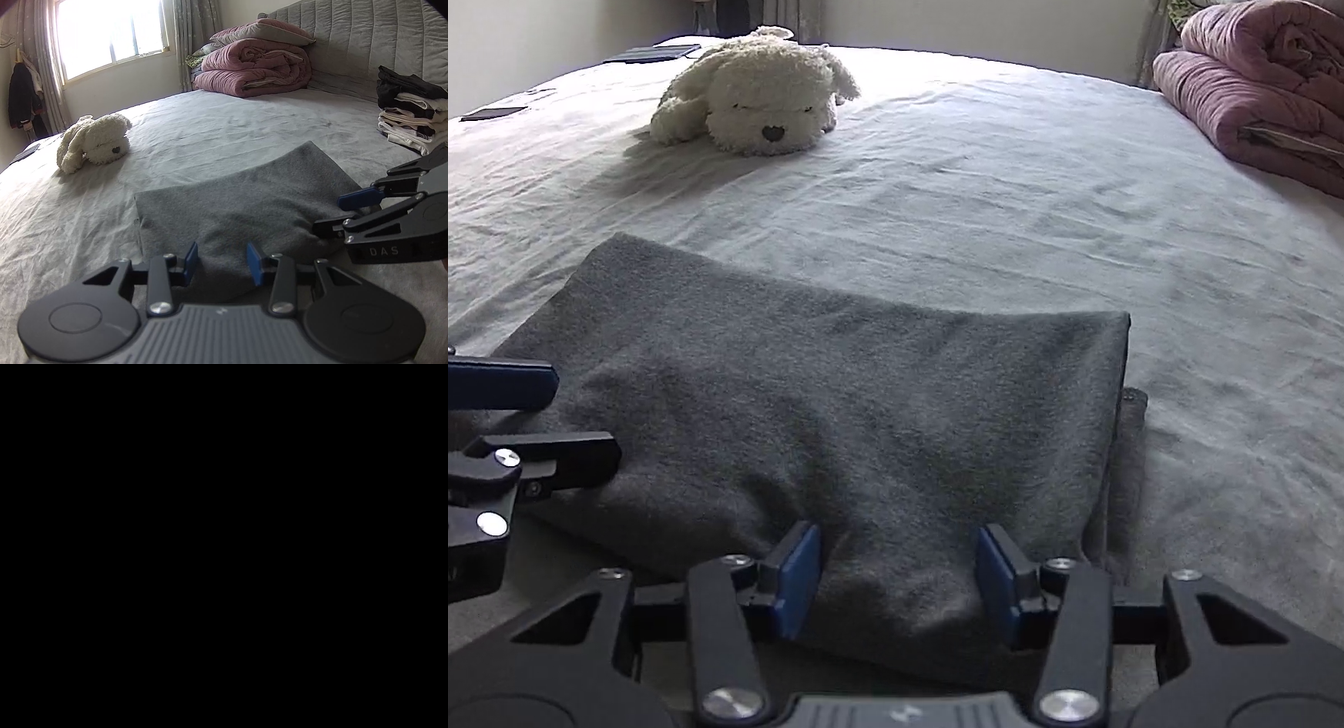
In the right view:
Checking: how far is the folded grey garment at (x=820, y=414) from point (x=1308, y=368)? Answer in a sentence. The distance separating the folded grey garment at (x=820, y=414) and point (x=1308, y=368) is roughly 302 millimetres.
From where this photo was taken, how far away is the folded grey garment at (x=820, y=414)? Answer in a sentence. From the look of it, the folded grey garment at (x=820, y=414) is 189 millimetres from the camera.
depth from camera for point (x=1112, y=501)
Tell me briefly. The camera's distance to point (x=1112, y=501) comes out to 194 millimetres.
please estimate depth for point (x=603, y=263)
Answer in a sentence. Relative to the camera, point (x=603, y=263) sits at a depth of 252 millimetres.
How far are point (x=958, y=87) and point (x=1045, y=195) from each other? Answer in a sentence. Taking depth into account, point (x=958, y=87) and point (x=1045, y=195) are 566 millimetres apart.
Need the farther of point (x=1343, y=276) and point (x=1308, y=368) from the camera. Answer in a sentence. From the camera's viewpoint, the farther of point (x=1343, y=276) and point (x=1308, y=368) is point (x=1343, y=276).
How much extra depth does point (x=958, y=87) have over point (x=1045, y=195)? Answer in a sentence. Measured from the camera, point (x=958, y=87) sits behind point (x=1045, y=195) by 451 millimetres.
